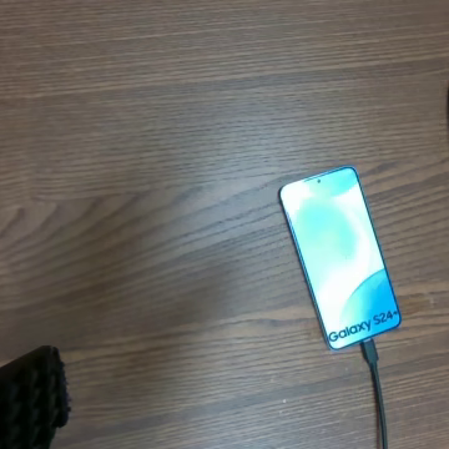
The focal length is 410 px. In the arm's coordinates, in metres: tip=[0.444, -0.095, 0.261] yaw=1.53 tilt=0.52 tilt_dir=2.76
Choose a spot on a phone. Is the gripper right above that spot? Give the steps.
Phone: at (324, 205)
Going straight down, the gripper lands at: (201, 273)
Error right in the picture ~ 0.109 m
Error up in the picture ~ 0.061 m
Picture right, in the arm's axes = (cos(yaw), sin(yaw)) = (cos(1.53), sin(1.53)) = (0.041, 0.999)
Picture up, in the arm's axes = (-sin(yaw), cos(yaw)) = (-0.999, 0.041)
Move = error right * picture right + error up * picture up = 0.109 * (0.041, 0.999) + 0.061 * (-0.999, 0.041) = (-0.056, 0.111) m
New position = tip + move = (0.444, -0.095) + (-0.056, 0.111) = (0.388, 0.016) m
Length of the move = sqrt((-0.056)**2 + 0.111**2) = 0.124 m
Lined up (within 0.02 m)? 0.124 >= 0.02, so no
